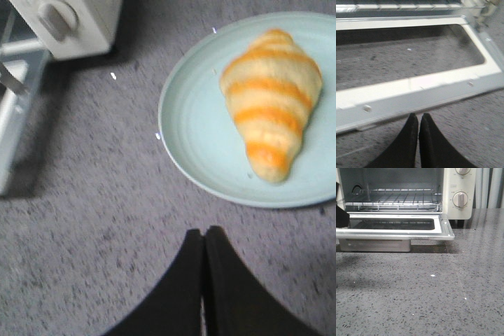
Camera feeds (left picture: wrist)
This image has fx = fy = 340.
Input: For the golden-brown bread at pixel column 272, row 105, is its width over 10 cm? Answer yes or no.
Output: no
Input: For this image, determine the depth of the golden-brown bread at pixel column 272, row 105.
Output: 10.3 in
